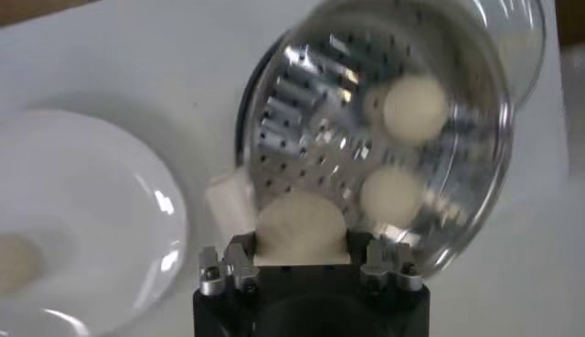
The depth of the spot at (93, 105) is 40 centimetres.
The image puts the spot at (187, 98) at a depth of 44 centimetres.
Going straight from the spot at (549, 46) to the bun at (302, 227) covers 69 centimetres.
